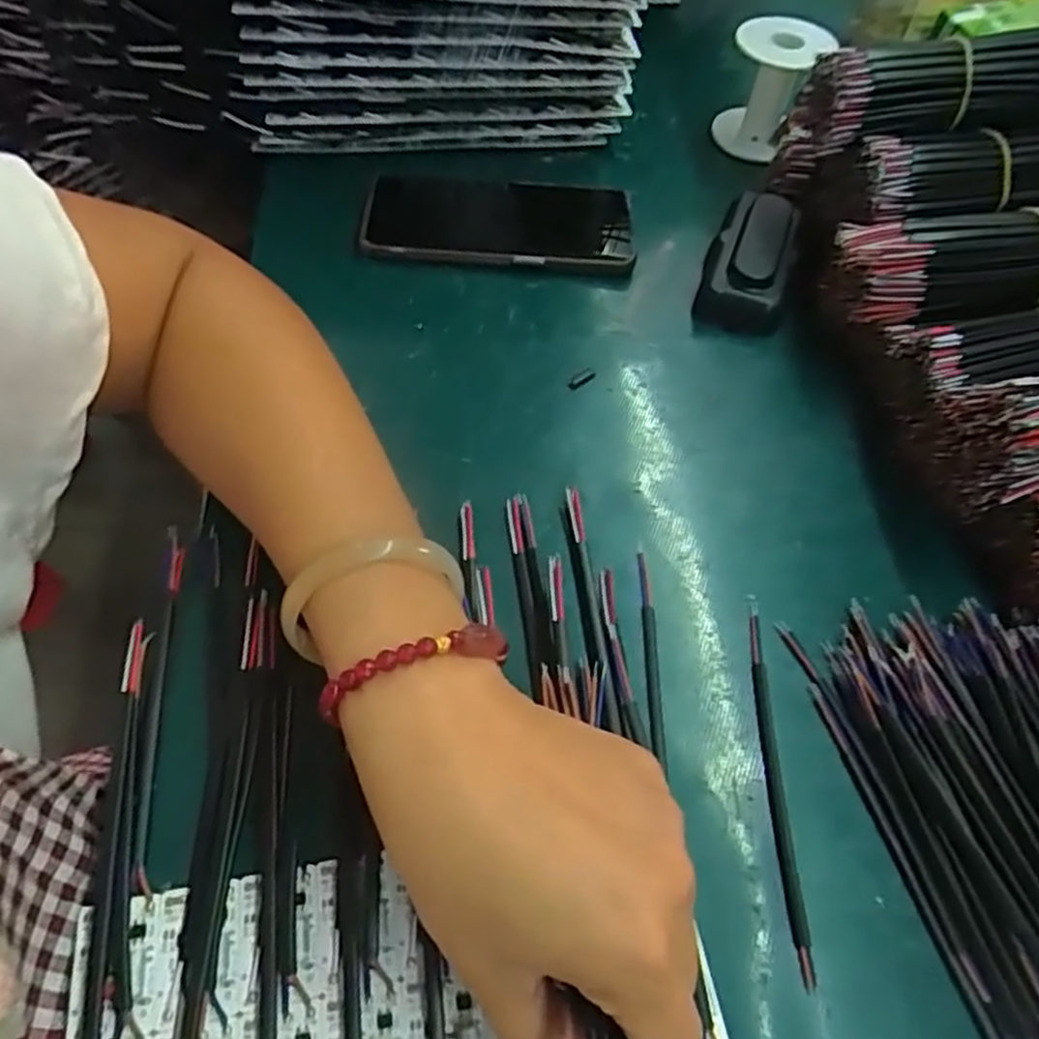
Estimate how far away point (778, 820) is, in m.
0.29
